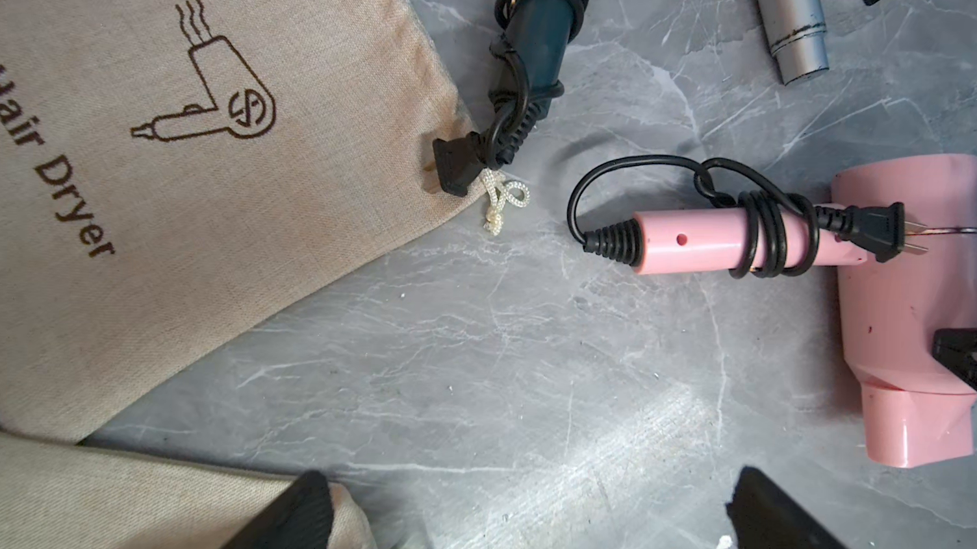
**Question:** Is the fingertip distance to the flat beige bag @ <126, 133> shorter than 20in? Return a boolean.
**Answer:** True

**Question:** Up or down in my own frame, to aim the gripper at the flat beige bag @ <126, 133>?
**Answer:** Up

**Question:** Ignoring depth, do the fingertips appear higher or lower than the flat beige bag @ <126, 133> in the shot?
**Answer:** Lower

